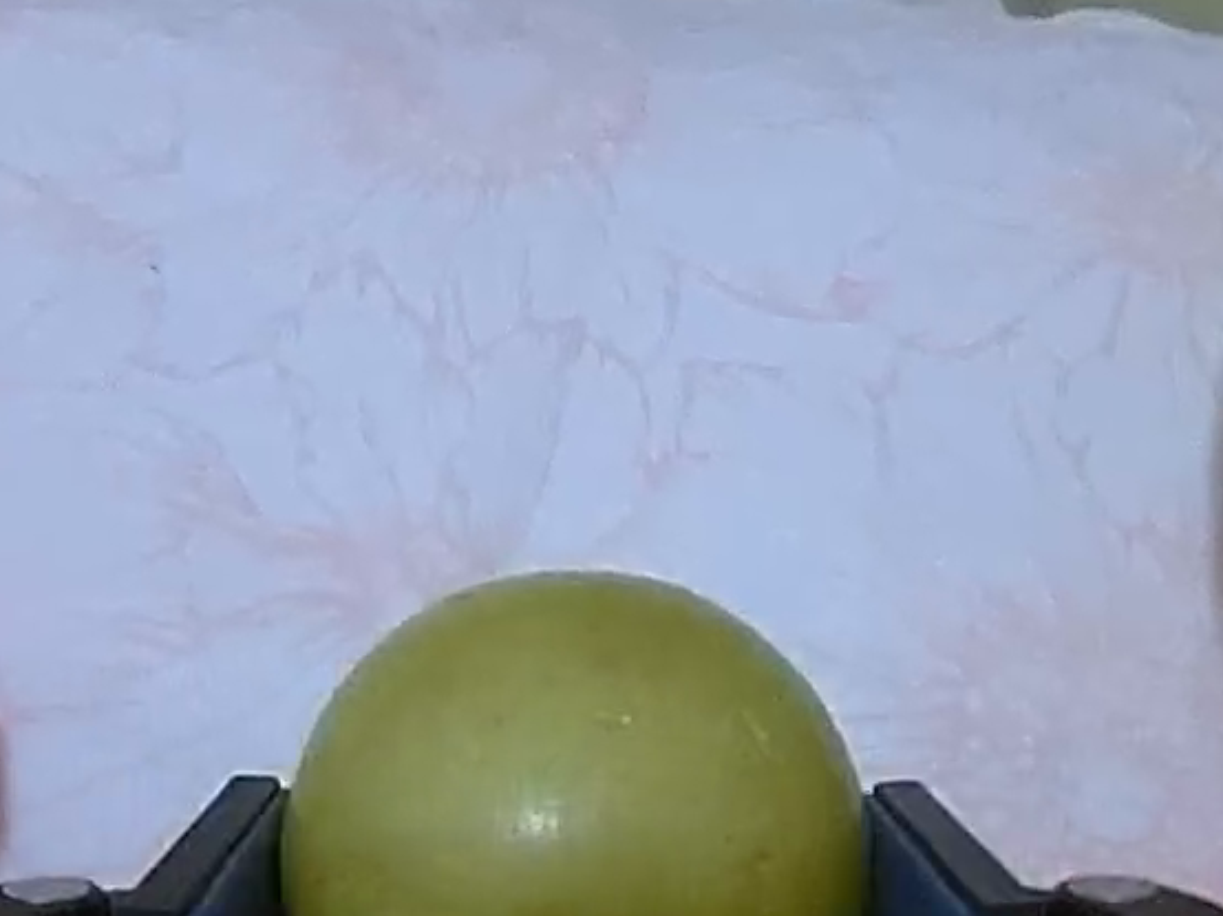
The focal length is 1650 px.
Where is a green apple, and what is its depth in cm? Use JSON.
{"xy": [572, 824], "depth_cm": 12.1}
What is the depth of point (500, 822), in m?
0.122
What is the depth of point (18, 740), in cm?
19.6
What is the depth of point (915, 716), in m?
0.196
